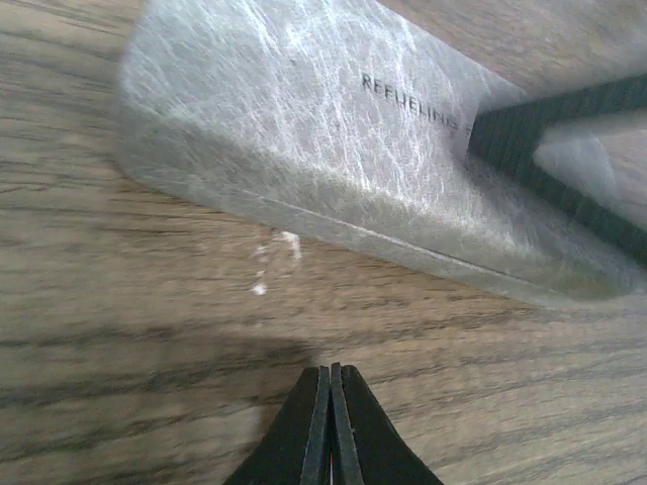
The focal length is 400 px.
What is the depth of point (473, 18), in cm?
21.8
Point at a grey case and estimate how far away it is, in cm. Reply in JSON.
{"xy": [313, 118], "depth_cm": 8.5}
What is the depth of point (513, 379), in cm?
13.3
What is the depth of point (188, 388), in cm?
8.7
